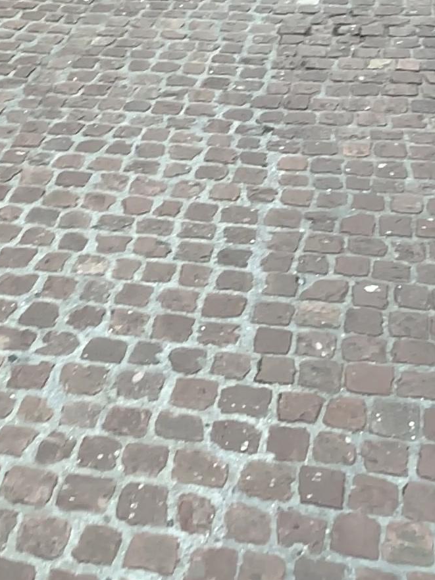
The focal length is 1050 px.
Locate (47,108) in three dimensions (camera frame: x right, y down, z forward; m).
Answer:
(-0.56, -0.60, 3.42)

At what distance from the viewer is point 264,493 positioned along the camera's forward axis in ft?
6.74

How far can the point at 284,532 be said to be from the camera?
1.98 meters

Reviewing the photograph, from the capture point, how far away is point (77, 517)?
2.00 meters

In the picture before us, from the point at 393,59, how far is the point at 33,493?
2.25 metres

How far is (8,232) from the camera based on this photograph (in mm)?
2812

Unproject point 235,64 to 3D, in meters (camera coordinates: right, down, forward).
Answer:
(0.07, -0.80, 3.68)

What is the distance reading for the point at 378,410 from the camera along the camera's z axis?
7.36 ft

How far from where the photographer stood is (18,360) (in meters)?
2.38

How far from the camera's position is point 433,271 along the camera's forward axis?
2.64 m

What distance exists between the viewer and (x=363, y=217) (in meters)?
2.85

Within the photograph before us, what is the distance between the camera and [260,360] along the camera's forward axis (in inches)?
93.5

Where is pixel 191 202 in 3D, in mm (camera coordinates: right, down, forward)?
(-73, -244, 2922)
